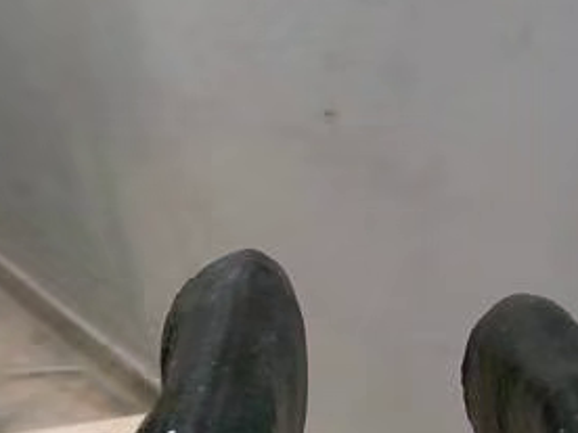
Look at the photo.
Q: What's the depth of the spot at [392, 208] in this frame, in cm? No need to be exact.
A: approx. 83 centimeters
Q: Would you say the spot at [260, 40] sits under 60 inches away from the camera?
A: yes
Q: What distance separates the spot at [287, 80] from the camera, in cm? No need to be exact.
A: approx. 89 centimeters
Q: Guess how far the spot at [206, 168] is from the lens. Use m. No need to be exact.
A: approx. 1.05 meters
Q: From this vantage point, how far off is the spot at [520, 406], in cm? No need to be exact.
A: approx. 8 centimeters
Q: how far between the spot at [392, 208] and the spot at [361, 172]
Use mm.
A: approx. 49 millimeters
